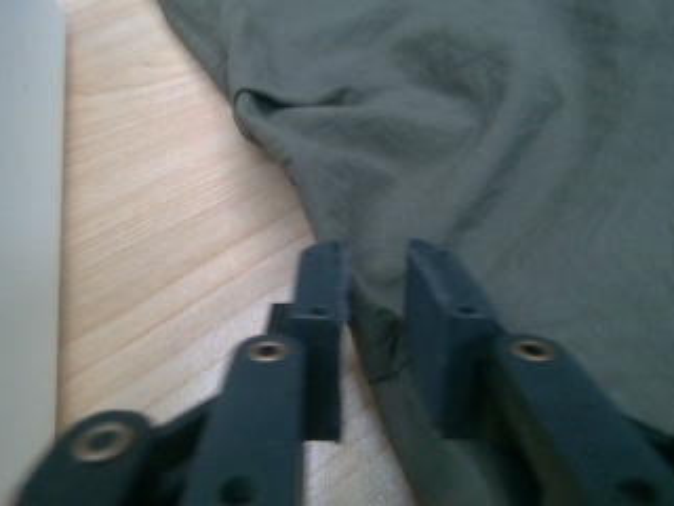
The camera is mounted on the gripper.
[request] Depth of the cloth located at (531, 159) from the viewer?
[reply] 15.0 cm
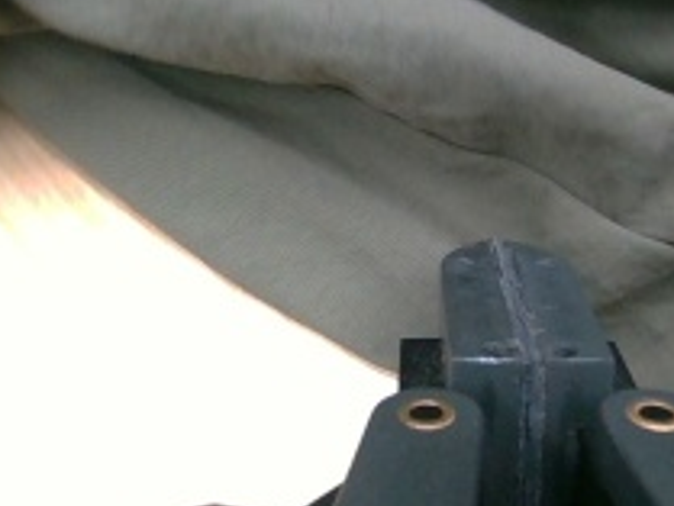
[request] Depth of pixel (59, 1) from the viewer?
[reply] 12.2 cm
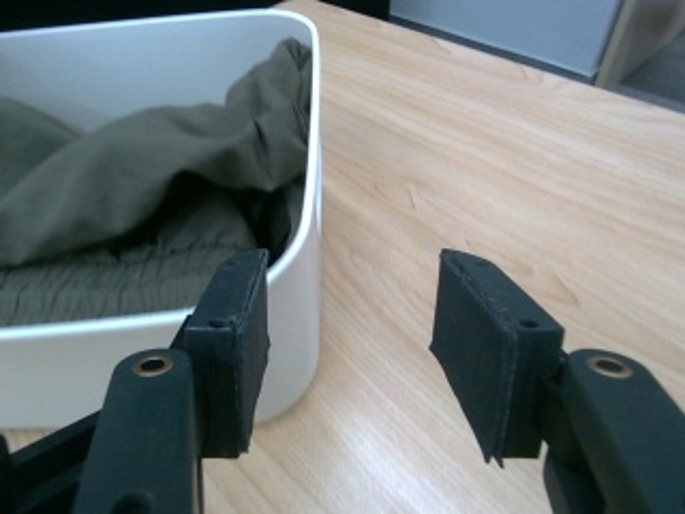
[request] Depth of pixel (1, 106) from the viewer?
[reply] 23.0 cm
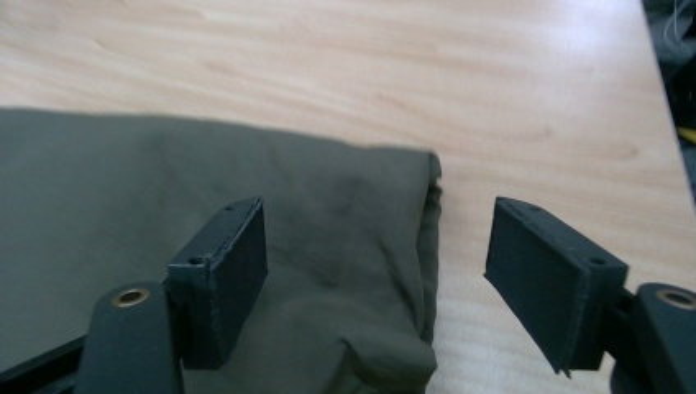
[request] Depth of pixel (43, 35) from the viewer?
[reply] 26.0 cm
